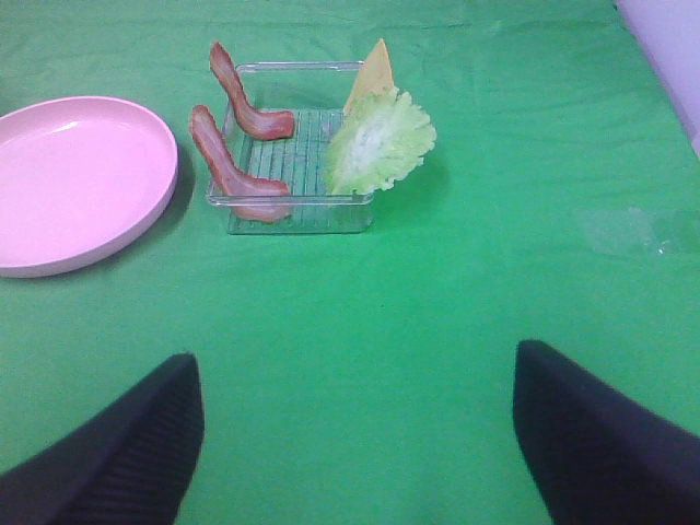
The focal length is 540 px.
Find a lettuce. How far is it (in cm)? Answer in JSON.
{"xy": [385, 136], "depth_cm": 45.1}
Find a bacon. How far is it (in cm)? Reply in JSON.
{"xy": [273, 125], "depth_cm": 53.6}
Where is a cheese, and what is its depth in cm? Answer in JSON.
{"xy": [375, 76], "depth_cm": 49.2}
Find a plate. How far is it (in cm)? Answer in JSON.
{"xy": [89, 163], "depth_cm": 50.7}
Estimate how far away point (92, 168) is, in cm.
50.3
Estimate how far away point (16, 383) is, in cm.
37.6
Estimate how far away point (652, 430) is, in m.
0.081
